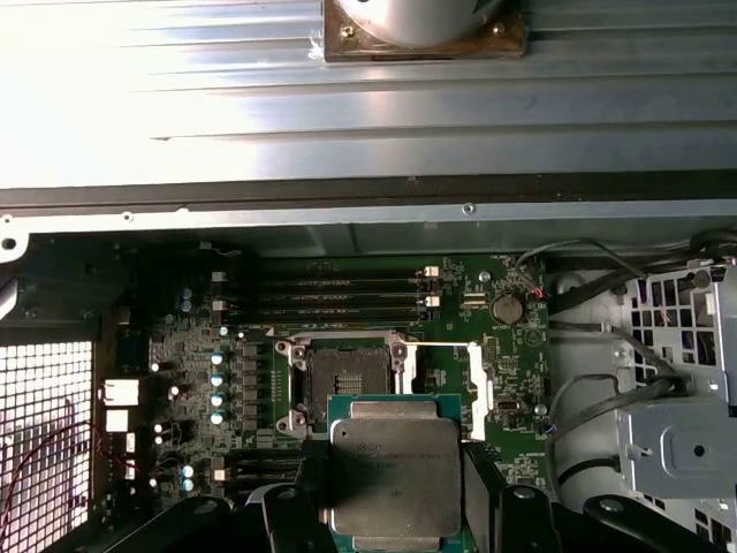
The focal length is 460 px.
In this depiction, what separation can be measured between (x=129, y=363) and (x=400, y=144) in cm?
25.6

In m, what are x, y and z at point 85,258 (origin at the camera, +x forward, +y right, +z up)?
(0.245, -0.154, 0.013)

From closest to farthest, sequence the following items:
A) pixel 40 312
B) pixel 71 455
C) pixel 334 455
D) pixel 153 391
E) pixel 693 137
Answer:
pixel 334 455 → pixel 40 312 → pixel 71 455 → pixel 153 391 → pixel 693 137

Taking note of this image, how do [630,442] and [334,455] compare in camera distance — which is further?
[630,442]

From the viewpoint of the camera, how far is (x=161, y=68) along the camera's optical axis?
362 mm

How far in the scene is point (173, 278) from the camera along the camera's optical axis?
332mm

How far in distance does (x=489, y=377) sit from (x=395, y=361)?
0.223 feet

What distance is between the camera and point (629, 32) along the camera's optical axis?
35.6cm

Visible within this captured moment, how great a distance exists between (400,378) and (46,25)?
398 millimetres

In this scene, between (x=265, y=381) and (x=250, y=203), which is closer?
(x=250, y=203)

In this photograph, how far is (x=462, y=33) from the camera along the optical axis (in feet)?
1.136

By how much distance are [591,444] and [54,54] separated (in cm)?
51.4

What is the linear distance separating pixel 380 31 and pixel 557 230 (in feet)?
0.680

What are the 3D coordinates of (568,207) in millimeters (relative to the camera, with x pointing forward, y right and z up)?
(180, 79, 30)

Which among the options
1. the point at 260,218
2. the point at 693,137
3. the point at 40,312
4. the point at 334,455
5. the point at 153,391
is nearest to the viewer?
the point at 334,455

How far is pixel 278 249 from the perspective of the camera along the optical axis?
31.2 centimetres

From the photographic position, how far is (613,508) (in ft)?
0.332

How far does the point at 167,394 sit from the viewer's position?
1.064 feet

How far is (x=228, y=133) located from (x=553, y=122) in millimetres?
254

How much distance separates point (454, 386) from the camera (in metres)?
0.321

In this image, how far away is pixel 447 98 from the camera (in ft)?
1.165

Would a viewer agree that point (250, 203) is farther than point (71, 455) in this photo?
No

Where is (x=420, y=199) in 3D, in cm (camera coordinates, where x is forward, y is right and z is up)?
(18.2, 2.1, 3.3)
